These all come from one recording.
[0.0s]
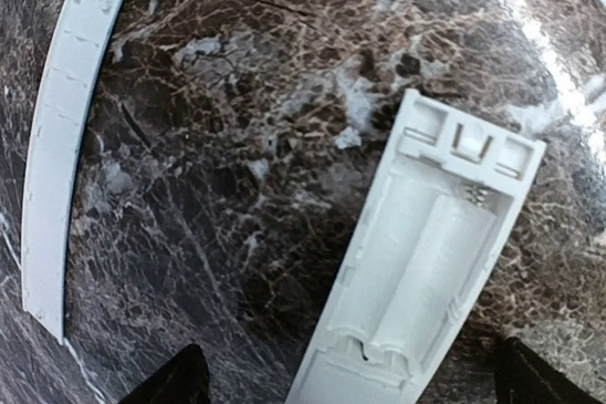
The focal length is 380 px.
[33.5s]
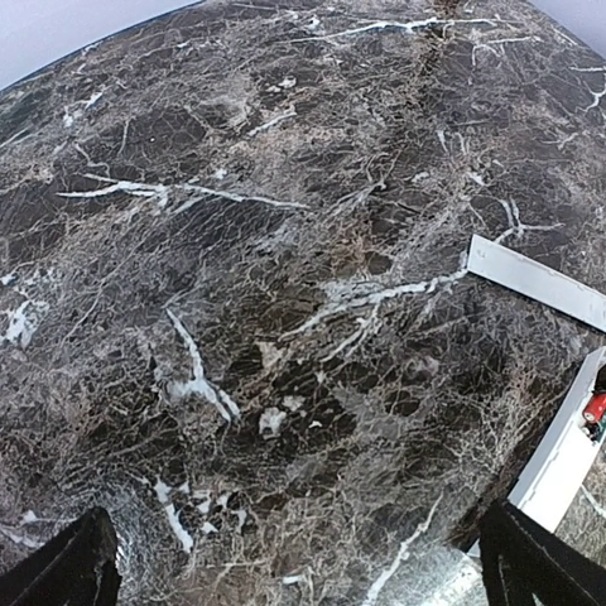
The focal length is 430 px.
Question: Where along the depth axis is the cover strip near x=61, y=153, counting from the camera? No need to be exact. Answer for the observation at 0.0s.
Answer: 11 cm

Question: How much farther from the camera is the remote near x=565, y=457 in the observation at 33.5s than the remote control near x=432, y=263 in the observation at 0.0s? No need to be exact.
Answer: 11 cm

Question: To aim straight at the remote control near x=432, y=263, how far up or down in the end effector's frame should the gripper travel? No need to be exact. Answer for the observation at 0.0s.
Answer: Up 4 cm

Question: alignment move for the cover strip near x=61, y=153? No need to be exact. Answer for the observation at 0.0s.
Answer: Left 10 cm; up 5 cm

